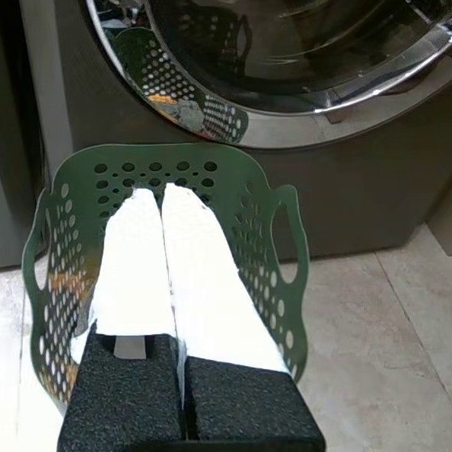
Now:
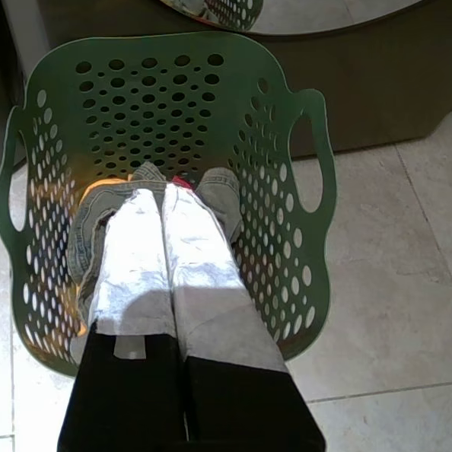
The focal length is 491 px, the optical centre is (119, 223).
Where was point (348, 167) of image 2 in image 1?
[333, 270]
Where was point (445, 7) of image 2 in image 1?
[396, 132]
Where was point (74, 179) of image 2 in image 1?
[85, 268]
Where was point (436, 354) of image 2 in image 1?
[427, 446]
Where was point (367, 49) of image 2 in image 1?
[337, 163]
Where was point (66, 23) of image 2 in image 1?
[90, 133]
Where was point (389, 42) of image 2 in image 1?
[355, 158]
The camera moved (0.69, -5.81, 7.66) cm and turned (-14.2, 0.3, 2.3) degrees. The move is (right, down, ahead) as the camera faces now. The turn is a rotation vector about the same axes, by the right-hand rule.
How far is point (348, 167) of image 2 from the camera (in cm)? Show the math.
Match in image 1: (333, 270)
Lens distortion: small
With the camera's turn undone = (333, 270) rotated by (14.2, -0.3, -2.3) degrees = (331, 139)
Shift in y = 139 - 167 = -28 px
Pixels from centre = 139 - 223 = -84 px
Depth = (focal length · move down - pixels from centre · move ahead) / shift = (491 · (-5.81) - (-84) · 7.66) / (-28) = (-2852.71 - (-643.44)) / (-28) = -2209.27 / (-28) = 78.9 cm
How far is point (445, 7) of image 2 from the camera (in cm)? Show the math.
Match in image 1: (396, 132)
Lens distortion: too large to triangulate
Estimated depth ≈ 51.7 cm
